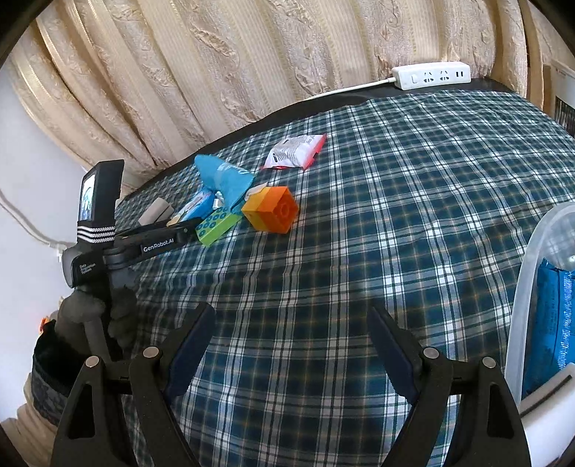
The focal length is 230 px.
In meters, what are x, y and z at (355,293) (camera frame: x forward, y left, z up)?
(0.147, -0.046, -0.041)

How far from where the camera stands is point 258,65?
352mm

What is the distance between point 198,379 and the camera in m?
0.147

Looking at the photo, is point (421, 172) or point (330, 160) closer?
point (421, 172)

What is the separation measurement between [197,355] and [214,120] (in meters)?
0.509

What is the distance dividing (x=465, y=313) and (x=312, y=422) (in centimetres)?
11.7

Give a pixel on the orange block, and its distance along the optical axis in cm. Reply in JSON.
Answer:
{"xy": [273, 210], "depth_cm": 19.2}

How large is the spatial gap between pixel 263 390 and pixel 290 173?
0.770ft

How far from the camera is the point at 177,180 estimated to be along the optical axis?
0.462 meters

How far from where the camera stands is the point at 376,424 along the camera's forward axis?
8.7 cm

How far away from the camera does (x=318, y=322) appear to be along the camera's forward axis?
5.72 inches

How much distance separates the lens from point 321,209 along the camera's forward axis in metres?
0.211

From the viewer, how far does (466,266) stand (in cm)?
12.0

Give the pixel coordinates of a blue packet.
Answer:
[555, 319]

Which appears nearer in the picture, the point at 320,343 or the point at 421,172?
the point at 320,343

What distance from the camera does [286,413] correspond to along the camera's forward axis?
0.364ft

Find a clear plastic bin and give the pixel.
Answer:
[529, 289]

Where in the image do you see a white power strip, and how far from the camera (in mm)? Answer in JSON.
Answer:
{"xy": [431, 75], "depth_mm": 291}

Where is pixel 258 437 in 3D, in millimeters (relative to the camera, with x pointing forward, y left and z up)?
(104, 20, -134)

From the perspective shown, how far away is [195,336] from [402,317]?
0.119 m

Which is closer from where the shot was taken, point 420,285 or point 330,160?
point 420,285
